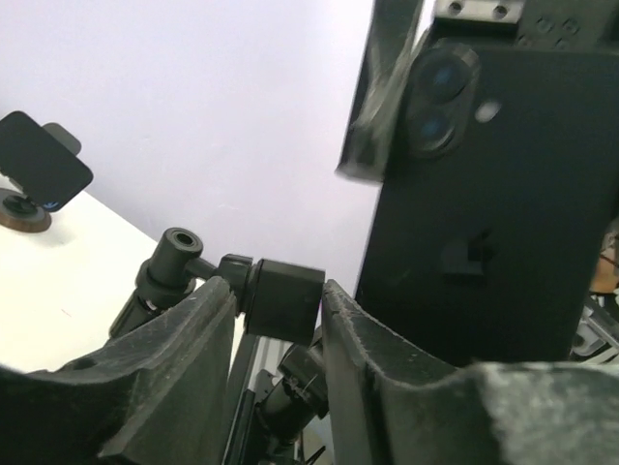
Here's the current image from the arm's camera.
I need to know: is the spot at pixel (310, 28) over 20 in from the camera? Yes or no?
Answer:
Yes
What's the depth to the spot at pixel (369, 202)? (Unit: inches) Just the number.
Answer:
30.6
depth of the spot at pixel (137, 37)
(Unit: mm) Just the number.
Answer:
710
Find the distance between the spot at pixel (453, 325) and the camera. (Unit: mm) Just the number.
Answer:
148
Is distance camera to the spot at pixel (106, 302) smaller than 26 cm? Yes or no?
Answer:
No
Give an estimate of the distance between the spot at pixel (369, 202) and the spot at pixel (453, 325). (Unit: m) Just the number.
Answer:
0.638
